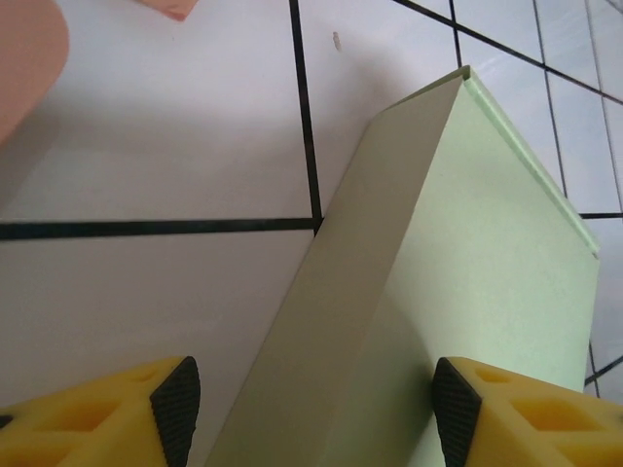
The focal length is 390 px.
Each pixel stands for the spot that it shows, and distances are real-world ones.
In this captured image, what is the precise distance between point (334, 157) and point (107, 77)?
2.89 inches

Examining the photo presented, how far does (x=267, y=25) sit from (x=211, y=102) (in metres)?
0.04

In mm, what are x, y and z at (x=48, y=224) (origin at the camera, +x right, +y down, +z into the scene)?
(-59, -3, 86)

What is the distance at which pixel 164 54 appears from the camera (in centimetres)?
10.6

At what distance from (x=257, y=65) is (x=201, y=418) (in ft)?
0.35

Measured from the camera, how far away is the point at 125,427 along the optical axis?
6.2 centimetres

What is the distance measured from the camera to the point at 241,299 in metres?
0.11

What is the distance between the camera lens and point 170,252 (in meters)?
0.10

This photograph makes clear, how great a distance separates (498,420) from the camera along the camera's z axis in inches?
2.48

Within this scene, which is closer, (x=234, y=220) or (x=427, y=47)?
(x=234, y=220)

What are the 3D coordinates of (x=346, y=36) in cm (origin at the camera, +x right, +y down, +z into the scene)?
(1.4, -7.7, 14.8)

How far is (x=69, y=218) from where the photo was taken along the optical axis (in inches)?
3.49

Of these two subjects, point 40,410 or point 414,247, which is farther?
point 414,247

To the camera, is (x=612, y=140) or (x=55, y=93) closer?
(x=55, y=93)

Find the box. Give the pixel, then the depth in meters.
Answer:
(487, 242), 0.116 meters

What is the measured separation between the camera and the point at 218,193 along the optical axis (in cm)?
11.1

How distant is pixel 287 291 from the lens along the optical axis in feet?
0.39

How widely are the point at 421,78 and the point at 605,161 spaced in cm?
21.8
